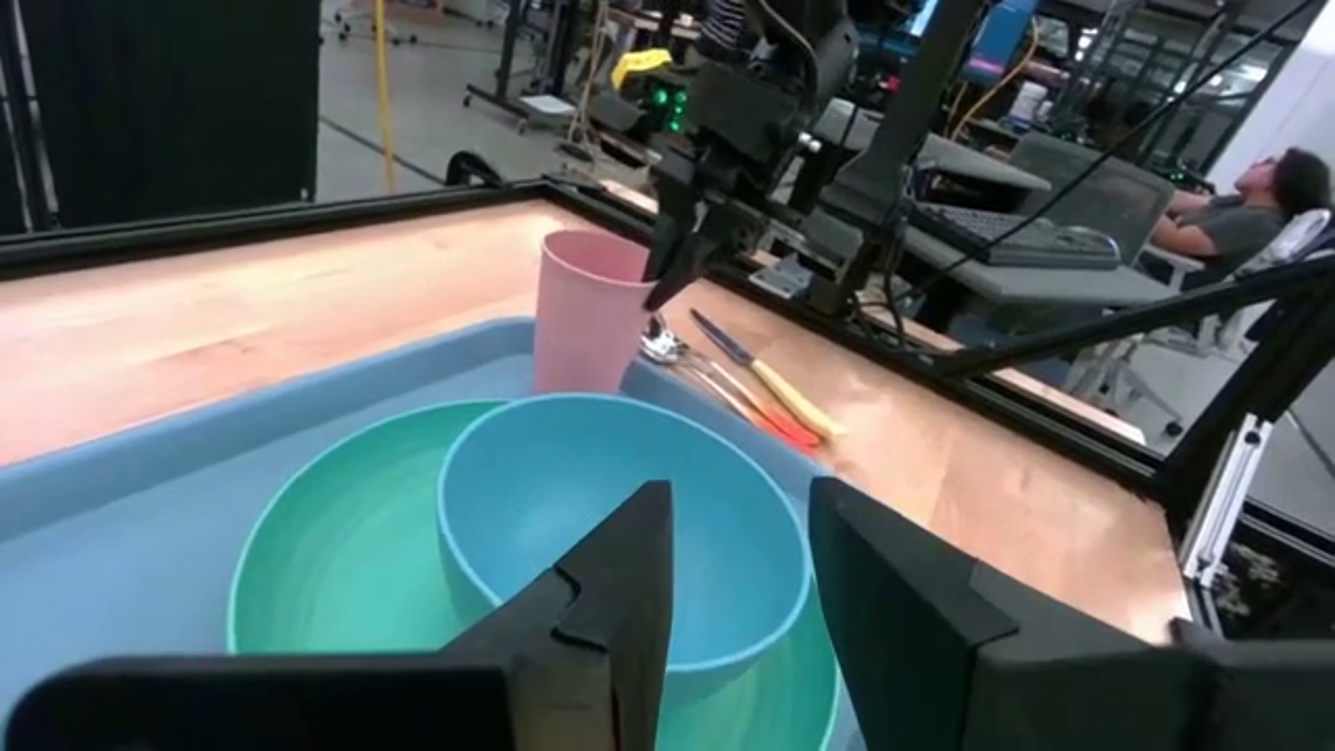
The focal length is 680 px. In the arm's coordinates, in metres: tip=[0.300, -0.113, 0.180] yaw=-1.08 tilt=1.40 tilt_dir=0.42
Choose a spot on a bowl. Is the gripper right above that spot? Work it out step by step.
Bowl: at (557, 455)
Where the gripper would land: below the picture
Error right in the picture ≈ -0.018 m
Error up in the picture ≈ 0.173 m
Picture right, in the arm's axes = (cos(yaw), sin(yaw)) = (cos(-1.08), sin(-1.08)) = (0.471, -0.882)
Picture up, in the arm's axes = (-sin(yaw), cos(yaw)) = (0.882, 0.471)
Move = error right × picture right + error up × picture up = -0.018 × (0.471, -0.882) + 0.173 × (0.882, 0.471) = (0.144, 0.097) m
Target = tip + move = (0.300, -0.113) + (0.144, 0.097) = (0.444, -0.016) m
Length of the move = √(0.144² + 0.097²) = 0.174 m
Lined up (within 0.02 m)? 0.174 ≥ 0.02, so no
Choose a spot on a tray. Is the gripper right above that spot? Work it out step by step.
Tray: at (132, 510)
Where the gripper would land: below the picture
Error right in the picture ≈ -0.188 m
Error up in the picture ≈ 0.140 m
Picture right, in the arm's axes = (cos(yaw), sin(yaw)) = (cos(-1.08), sin(-1.08)) = (0.471, -0.882)
Picture up, in the arm's axes = (-sin(yaw), cos(yaw)) = (0.882, 0.471)
Move = error right × picture right + error up × picture up = -0.188 × (0.471, -0.882) + 0.140 × (0.882, 0.471) = (0.035, 0.232) m
Target = tip + move = (0.300, -0.113) + (0.035, 0.232) = (0.335, 0.119) m
Length of the move = √(0.035² + 0.232²) = 0.235 m
Lined up (within 0.02 m)? 0.235 ≥ 0.02, so no
